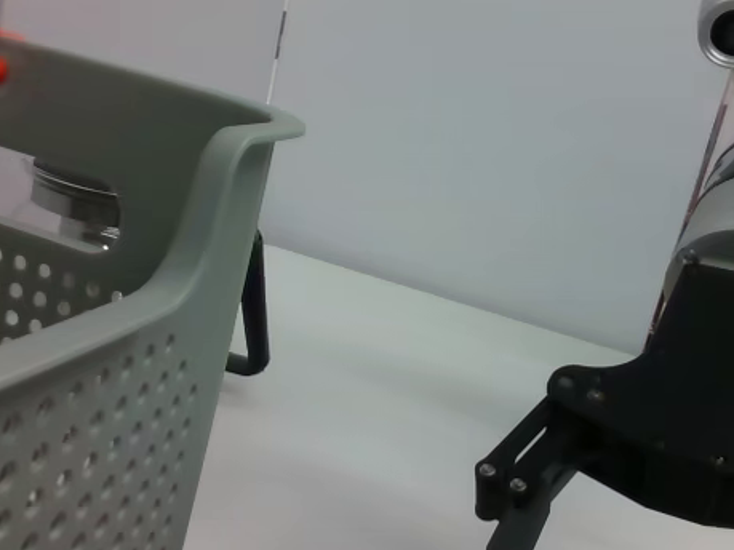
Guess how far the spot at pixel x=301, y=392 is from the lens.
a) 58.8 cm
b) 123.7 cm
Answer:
a) 58.8 cm
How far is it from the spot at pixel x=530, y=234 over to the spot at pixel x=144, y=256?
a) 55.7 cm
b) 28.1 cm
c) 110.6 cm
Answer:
a) 55.7 cm
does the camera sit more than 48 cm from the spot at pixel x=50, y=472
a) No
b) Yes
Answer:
a) No
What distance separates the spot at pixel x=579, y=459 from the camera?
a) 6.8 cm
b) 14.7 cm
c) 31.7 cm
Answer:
c) 31.7 cm
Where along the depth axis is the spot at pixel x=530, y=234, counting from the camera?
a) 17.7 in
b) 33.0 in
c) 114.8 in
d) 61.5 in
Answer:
b) 33.0 in
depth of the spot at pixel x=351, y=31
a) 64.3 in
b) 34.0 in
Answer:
b) 34.0 in
